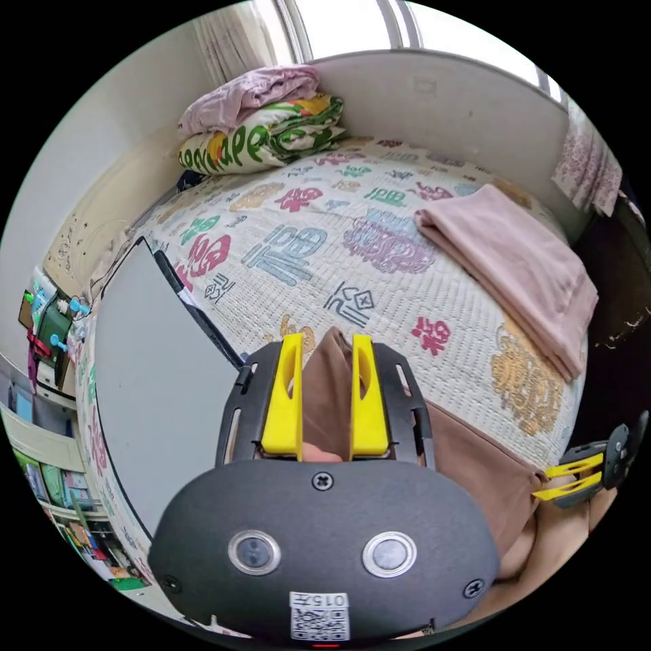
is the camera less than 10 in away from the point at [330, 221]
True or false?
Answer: False.
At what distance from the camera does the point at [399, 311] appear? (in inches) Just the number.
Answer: 13.0
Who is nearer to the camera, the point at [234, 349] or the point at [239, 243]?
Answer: point at [234, 349]
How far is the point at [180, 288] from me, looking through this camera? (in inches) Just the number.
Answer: 17.5
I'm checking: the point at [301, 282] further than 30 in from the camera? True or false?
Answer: False.
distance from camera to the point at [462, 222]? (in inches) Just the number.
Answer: 14.4
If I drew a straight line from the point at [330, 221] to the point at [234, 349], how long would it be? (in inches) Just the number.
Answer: 16.2
